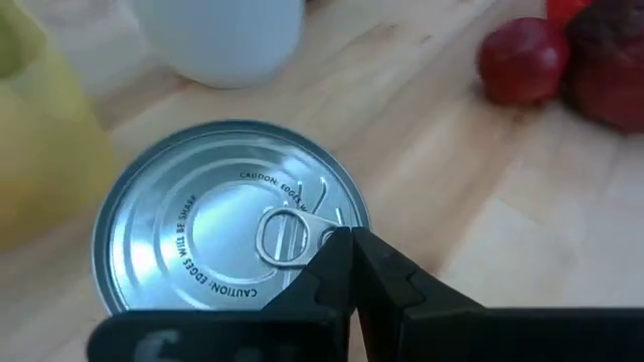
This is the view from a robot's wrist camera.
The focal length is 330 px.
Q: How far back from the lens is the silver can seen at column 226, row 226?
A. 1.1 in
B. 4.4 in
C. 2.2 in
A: B.
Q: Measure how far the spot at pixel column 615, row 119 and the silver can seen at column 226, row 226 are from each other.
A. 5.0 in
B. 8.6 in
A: B.
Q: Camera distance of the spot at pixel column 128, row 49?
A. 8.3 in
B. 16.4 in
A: A.
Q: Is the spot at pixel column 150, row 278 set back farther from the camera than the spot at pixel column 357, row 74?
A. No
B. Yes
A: A.
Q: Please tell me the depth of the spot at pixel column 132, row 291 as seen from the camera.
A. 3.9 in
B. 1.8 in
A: A.
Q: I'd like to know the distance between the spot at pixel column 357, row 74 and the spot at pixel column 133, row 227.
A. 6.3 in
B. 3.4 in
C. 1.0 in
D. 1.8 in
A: A.
